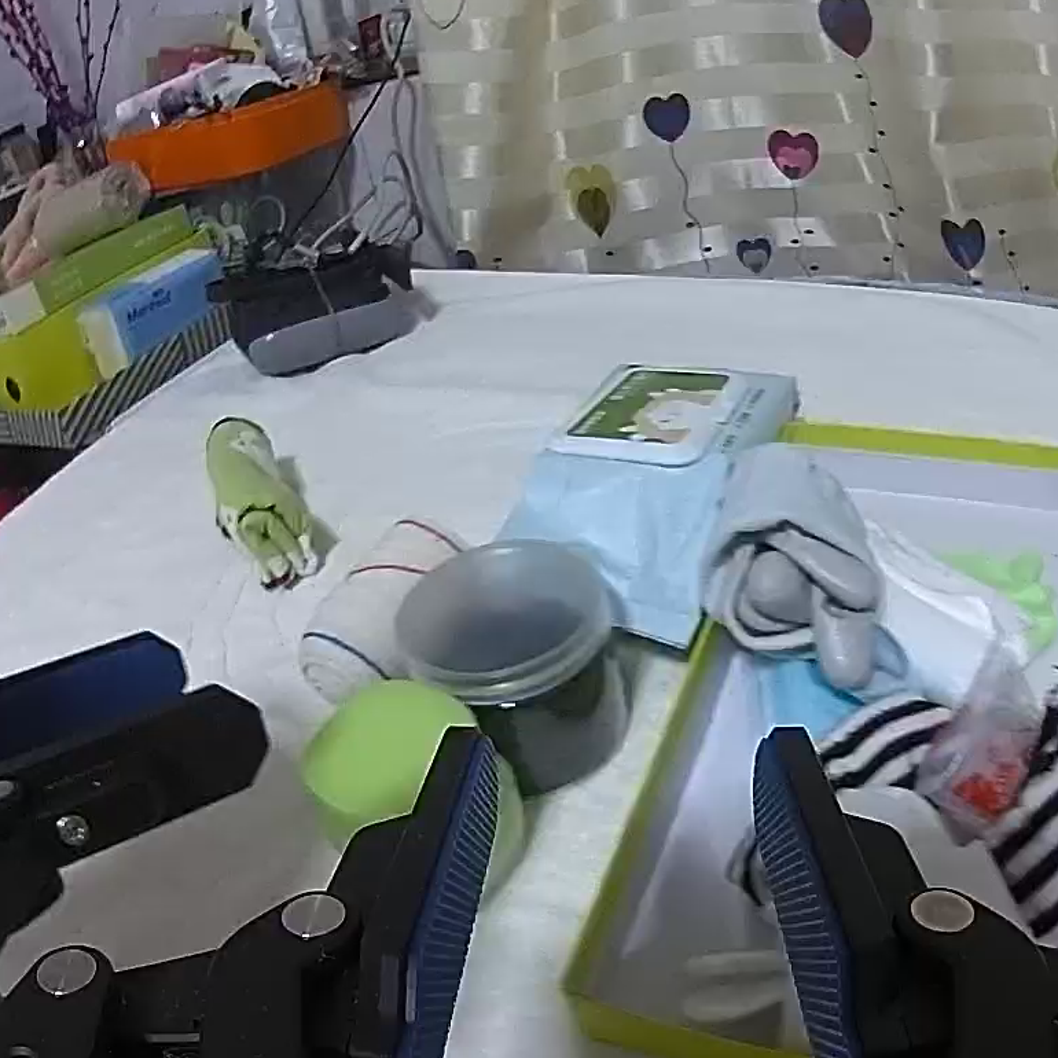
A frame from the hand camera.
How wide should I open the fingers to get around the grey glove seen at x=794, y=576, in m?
0.056

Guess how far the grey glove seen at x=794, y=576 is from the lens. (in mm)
253

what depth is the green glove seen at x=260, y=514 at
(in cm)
36.8

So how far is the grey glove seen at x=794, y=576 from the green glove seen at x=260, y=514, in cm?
24.9

